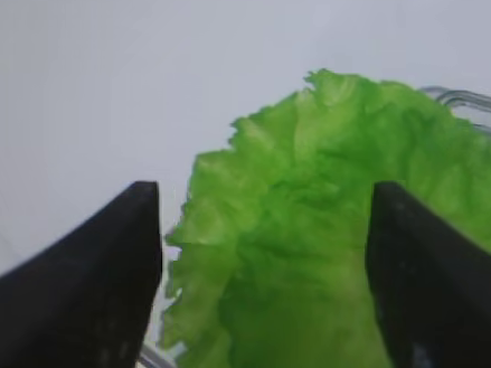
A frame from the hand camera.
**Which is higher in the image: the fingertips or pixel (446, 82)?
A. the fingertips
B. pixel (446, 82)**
B

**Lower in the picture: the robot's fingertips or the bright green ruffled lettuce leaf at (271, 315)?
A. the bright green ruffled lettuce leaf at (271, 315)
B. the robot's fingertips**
A

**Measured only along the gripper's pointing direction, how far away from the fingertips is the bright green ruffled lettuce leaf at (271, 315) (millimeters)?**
7 millimeters.

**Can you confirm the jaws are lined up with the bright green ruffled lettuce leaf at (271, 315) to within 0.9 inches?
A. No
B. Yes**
A

